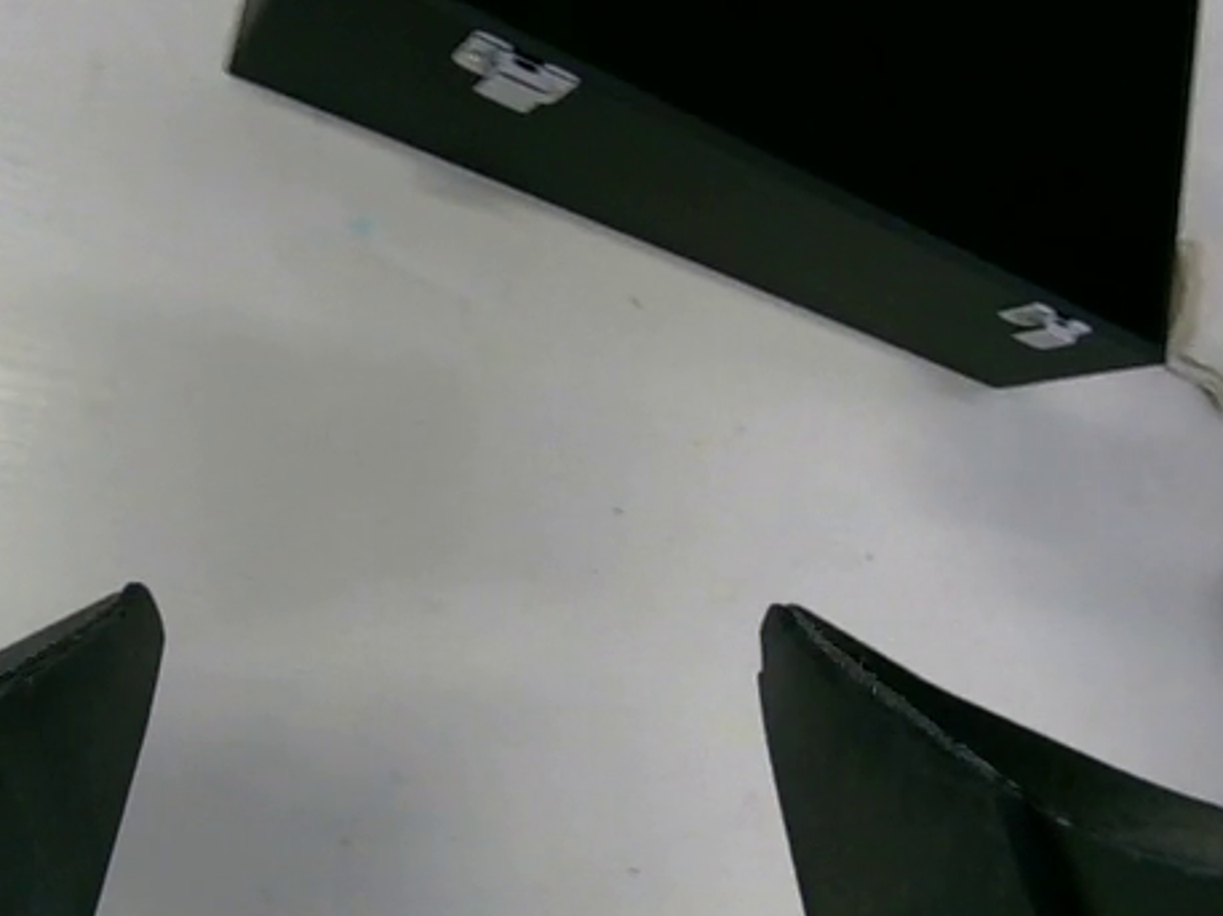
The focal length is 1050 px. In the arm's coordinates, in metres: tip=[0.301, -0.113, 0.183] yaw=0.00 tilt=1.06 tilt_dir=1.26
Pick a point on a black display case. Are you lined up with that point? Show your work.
Black display case: pixel (871, 84)
Where the gripper would land if lowered vertically: (187, 606)
Offset right in the image ≈ 0.221 m
Offset up in the image ≈ 0.190 m
Image right, in the arm's axes = (cos(yaw), sin(yaw)) = (cos(0.00), sin(0.00)) = (1.000, 0.000)
Image up, in the arm's axes = (-sin(yaw), cos(yaw)) = (0.000, 1.000)
Move = offset right × image right + offset up × image up = 0.221 × (1.000, 0.000) + 0.190 × (0.000, 1.000) = (0.221, 0.190) m
Target = tip + move = (0.301, -0.113) + (0.221, 0.190) = (0.522, 0.077) m
Distance to move = √(0.221² + 0.190²) = 0.291 m
Lined up (within 0.02 m)? 0.291 ≥ 0.02, so no
